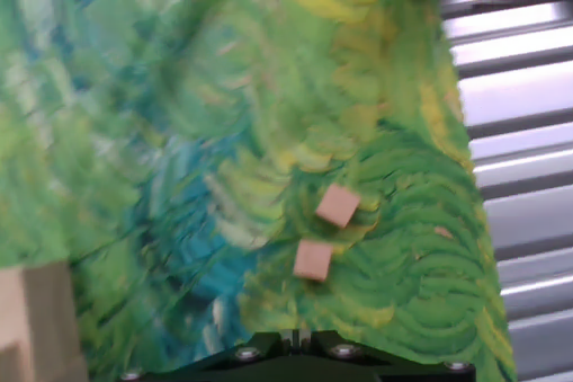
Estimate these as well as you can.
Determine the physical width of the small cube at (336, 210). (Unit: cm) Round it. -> 2 cm
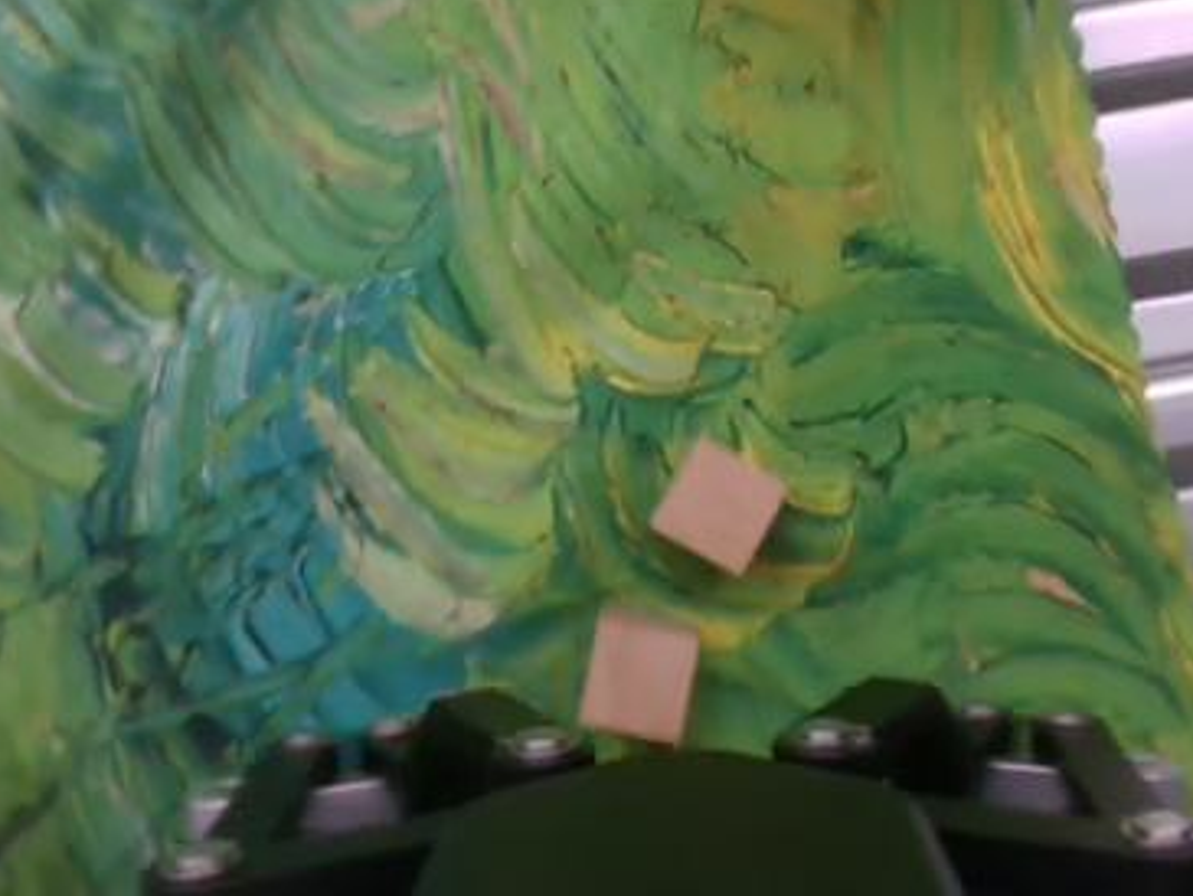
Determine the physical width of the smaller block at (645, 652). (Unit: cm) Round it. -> 2 cm
